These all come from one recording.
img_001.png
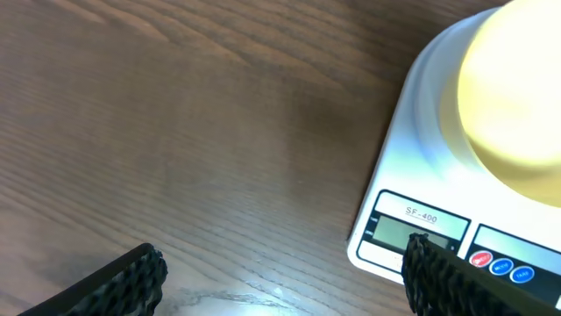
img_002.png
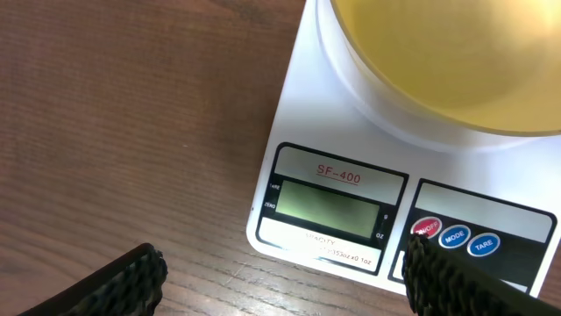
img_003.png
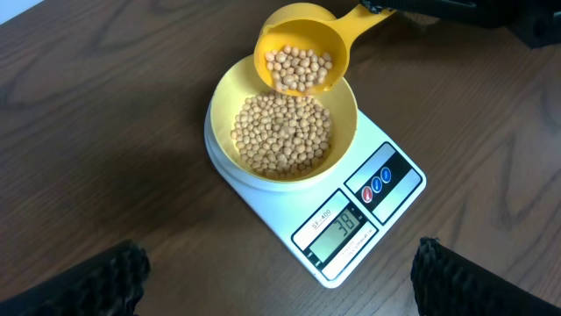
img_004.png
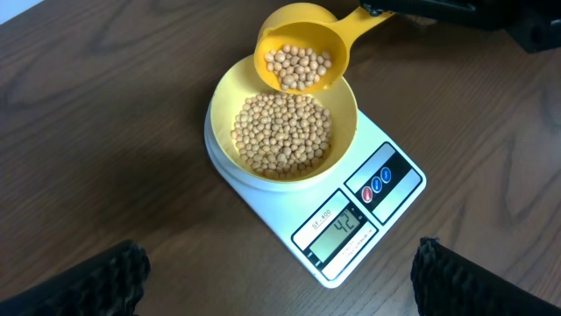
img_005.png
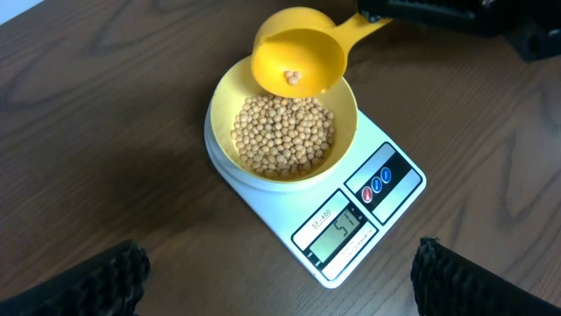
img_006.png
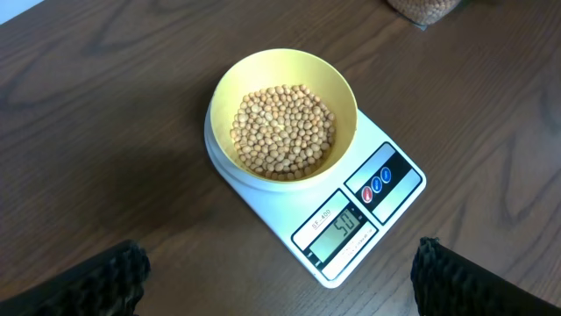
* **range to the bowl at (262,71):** 10.5 inches
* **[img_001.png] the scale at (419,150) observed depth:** 8.2 inches
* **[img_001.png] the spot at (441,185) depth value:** 8.1 inches
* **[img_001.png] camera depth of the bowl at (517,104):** 7.5 inches
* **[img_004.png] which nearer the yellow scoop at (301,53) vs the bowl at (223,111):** The yellow scoop
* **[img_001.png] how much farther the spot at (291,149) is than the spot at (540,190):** 2.6 inches
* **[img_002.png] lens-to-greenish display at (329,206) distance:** 5.9 inches
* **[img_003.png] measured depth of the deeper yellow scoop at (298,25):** 7.2 inches
